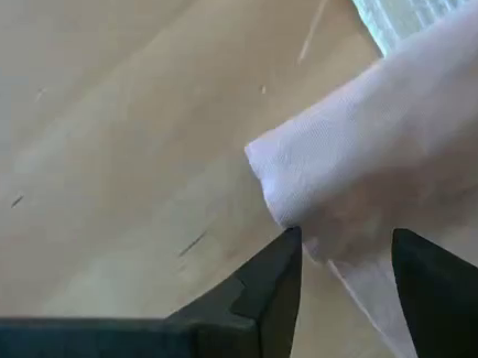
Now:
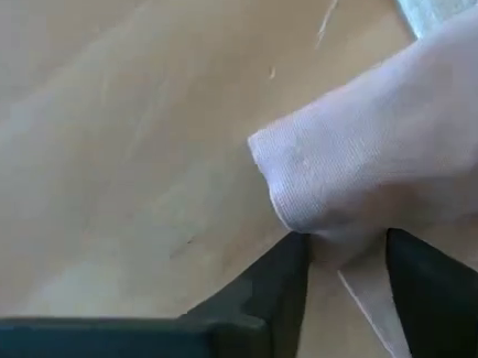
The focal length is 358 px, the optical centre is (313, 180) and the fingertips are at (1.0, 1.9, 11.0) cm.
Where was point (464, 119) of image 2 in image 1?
[424, 120]
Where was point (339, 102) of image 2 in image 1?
[320, 113]
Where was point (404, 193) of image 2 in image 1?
[381, 182]
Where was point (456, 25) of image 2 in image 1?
[413, 43]
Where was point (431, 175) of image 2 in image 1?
[400, 166]
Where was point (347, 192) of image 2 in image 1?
[329, 188]
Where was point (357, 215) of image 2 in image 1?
[342, 207]
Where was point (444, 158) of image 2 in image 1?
[409, 151]
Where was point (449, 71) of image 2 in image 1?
[408, 82]
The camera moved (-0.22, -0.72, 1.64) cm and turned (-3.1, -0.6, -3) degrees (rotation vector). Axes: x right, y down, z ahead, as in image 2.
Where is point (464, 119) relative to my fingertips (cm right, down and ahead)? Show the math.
In image 1: (424, 120)
Lens distortion: small
Corrected for the turn = (424, 120) rotated by (3.1, 0.6, 3) degrees = (433, 106)
Shift in x = 433 − 464 = -31 px
Pixels from centre = 433 − 313 = 120 px
Depth = (focal length × move right − pixels from centre × move ahead) ÷ shift = (358 × (-0.22) − 120 × 1.64) ÷ (-31) = (-78.76 − 196.8) ÷ (-31) = -275.56 ÷ (-31) = 8.9 cm
Right of the camera = (x − centre x) × depth ÷ focal length = (464 − 313) × 8.9 ÷ 358 = 3.8 cm
Down from the camera = (y − centre y) × depth ÷ focal length = (119 − 180) × 8.9 ÷ 358 = -1.5 cm
From the fingertips = (right, down, depth) − fingertips = (3.8, -1.5, 8.9) − (1.0, 1.9, 11.0) = (2.8, -3.4, -2.1) cm
Between the fingers? no
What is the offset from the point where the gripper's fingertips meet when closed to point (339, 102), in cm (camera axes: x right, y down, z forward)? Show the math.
In image 1: (320, 113)
Lens distortion: small
Corrected for the turn = (320, 113) rotated by (3.1, 0.6, 3) degrees = (328, 93)
Shift in x = 328 − 339 = -11 px
Pixels from centre = 328 − 313 = 15 px
Depth = (focal length × move right − pixels from centre × move ahead) ÷ shift = (358 × (-0.22) − 15 × 1.64) ÷ (-11) = (-78.76 − 24.6) ÷ (-11) = -103.36 ÷ (-11) = 9.4 cm
Right of the camera = (x − centre x) × depth ÷ focal length = (339 − 313) × 9.4 ÷ 358 = 0.7 cm
Down from the camera = (y − centre y) × depth ÷ focal length = (102 − 180) × 9.4 ÷ 358 = -2.0 cm
From the fingertips = (right, down, depth) − fingertips = (0.7, -2.0, 9.4) − (1.0, 1.9, 11.0) = (-0.3, -3.9, -1.6) cm
Between the fingers? no
